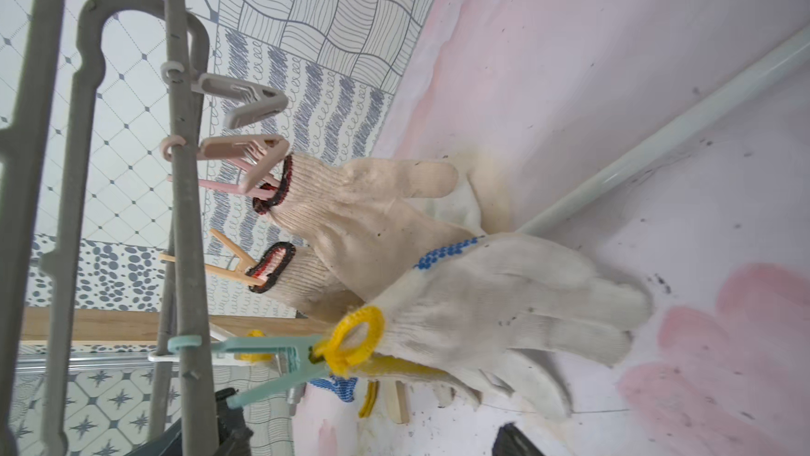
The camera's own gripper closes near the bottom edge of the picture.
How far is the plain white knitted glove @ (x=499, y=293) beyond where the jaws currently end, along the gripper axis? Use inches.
about 3.8 inches
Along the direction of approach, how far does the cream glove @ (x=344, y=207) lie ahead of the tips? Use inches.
about 5.8 inches
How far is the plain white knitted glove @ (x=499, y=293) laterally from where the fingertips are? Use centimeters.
7.6 centimeters right
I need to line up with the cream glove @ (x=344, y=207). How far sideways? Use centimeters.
1.9 centimeters left
